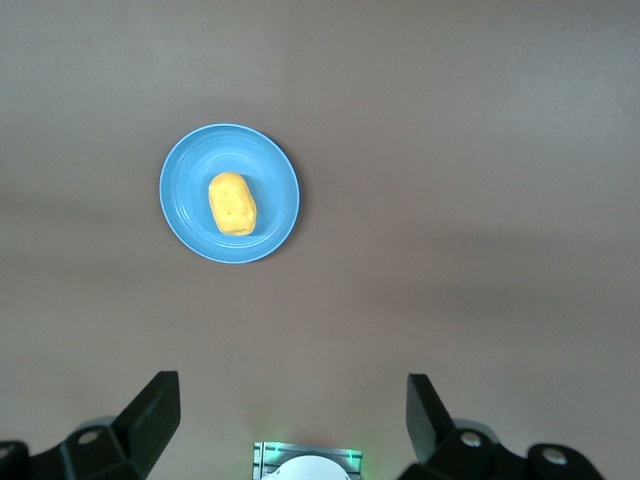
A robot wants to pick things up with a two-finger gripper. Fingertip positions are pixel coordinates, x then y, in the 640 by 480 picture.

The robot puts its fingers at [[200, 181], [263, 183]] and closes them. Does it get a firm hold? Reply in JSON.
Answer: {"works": true}

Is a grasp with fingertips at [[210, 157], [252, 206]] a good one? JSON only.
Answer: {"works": false, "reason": "finger_hits_object"}

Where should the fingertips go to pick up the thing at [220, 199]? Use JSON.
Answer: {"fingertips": [[209, 209], [261, 196]]}

